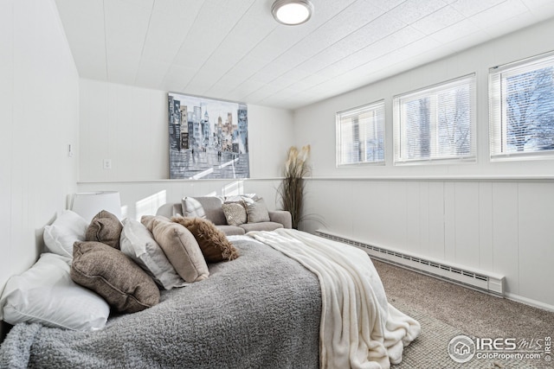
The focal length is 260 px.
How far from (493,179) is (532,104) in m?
0.70

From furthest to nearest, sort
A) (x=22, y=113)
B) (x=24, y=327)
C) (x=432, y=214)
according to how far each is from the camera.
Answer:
(x=432, y=214) → (x=22, y=113) → (x=24, y=327)

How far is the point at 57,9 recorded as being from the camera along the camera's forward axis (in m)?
1.88

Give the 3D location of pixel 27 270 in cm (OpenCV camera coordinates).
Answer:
(-102, 35, 108)

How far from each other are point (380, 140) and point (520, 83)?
1460mm

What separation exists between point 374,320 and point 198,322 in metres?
0.94

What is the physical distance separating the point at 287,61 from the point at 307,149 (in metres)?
1.90

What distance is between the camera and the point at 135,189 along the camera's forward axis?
3436mm

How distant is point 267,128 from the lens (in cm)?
462

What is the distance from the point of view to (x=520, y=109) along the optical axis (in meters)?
2.30

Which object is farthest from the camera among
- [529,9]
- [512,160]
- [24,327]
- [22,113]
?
[512,160]

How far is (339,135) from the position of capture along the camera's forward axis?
13.5 feet

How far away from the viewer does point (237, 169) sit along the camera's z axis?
4246 mm

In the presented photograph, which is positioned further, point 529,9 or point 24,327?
point 529,9

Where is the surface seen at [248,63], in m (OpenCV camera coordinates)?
(-0.31, -1.32, 2.86)

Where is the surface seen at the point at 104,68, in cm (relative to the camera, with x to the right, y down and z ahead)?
(-192, -129, 292)

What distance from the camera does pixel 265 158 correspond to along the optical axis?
4.61m

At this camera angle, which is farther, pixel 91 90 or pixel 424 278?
pixel 91 90

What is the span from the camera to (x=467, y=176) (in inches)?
97.9

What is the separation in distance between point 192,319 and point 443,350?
1480 millimetres

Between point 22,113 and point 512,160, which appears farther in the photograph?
point 512,160

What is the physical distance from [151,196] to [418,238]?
10.9ft

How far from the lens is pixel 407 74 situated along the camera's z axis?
3.13 meters
